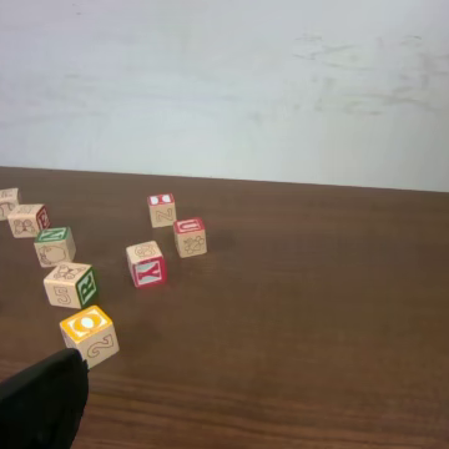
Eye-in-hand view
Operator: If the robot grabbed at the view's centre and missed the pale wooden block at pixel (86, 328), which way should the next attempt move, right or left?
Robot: Left
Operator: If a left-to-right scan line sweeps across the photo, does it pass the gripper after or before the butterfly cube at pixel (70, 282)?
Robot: After
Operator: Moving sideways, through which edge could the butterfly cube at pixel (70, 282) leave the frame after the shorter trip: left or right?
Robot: Left
